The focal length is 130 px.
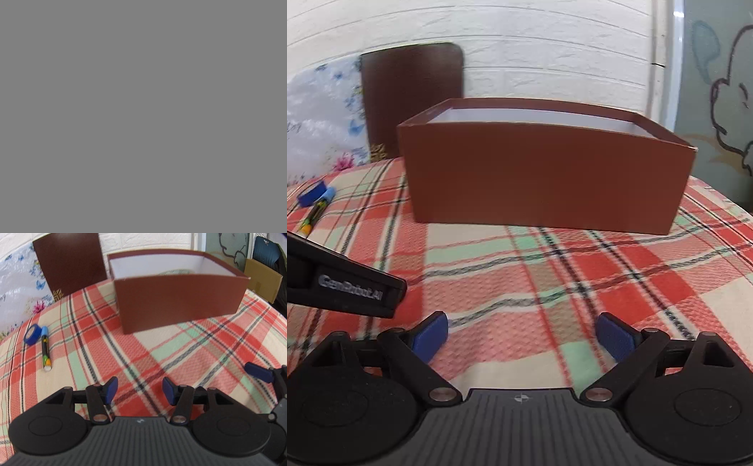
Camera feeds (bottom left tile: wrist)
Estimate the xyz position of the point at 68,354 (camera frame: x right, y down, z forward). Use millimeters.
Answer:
(-119, 8, 201)

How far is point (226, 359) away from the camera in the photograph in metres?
0.164

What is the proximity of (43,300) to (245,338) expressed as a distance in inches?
20.58

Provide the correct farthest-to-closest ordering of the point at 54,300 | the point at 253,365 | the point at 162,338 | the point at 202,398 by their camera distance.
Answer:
1. the point at 54,300
2. the point at 162,338
3. the point at 253,365
4. the point at 202,398

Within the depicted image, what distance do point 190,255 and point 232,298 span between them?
6.63 inches

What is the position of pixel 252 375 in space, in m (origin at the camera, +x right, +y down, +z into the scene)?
(0.162, 0.038, 0.138)

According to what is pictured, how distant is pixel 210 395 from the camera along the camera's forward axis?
0.080 metres

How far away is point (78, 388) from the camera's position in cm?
16.1

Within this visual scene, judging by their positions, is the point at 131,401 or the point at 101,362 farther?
the point at 101,362

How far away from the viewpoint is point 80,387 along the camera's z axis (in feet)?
0.533

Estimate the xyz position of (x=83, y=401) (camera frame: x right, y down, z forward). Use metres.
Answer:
(-0.043, 0.040, 0.090)

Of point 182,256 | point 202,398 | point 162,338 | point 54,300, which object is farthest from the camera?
point 54,300

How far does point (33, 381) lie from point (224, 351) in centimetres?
31.3

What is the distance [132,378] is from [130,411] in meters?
0.043

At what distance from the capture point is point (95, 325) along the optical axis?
0.790 ft

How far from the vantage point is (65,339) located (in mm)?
225

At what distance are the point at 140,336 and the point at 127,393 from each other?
9.5 cm

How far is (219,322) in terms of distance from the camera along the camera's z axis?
22.3 cm

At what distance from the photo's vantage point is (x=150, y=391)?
6.01 inches

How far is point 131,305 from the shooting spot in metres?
0.174

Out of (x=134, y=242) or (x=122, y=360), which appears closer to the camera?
(x=122, y=360)

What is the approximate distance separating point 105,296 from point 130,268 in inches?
3.54

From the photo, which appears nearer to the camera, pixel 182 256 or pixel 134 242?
pixel 182 256
